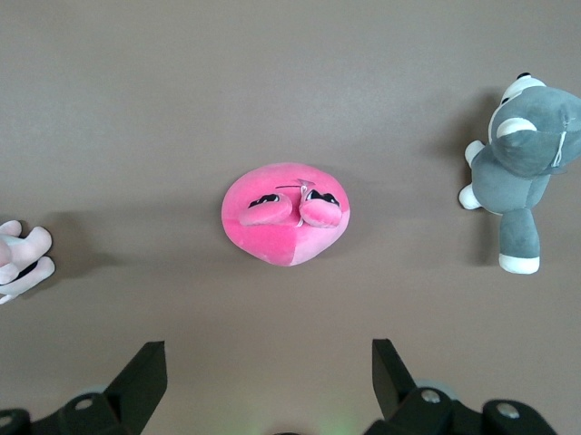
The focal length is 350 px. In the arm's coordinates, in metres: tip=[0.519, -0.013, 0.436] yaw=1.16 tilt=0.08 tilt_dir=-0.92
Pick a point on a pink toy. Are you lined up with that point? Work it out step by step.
Pink toy: pixel (285, 210)
Spot straight below the gripper: (290, 224)
Error right in the image ≈ -0.004 m
Error up in the image ≈ 0.022 m
Image right, in the arm's axes = (cos(yaw), sin(yaw)) = (cos(1.16), sin(1.16)) = (0.399, 0.917)
Image up, in the arm's axes = (-sin(yaw), cos(yaw)) = (-0.917, 0.399)
Move = error right × image right + error up × image up = -0.004 × (0.399, 0.917) + 0.022 × (-0.917, 0.399) = (-0.022, 0.005) m
New position = tip + move = (0.519, -0.013) + (-0.022, 0.005) = (0.497, -0.008) m
Distance to move = √((-0.022)² + 0.005²) = 0.023 m
Lined up (within 0.02 m)? 0.023 ≥ 0.02, so no
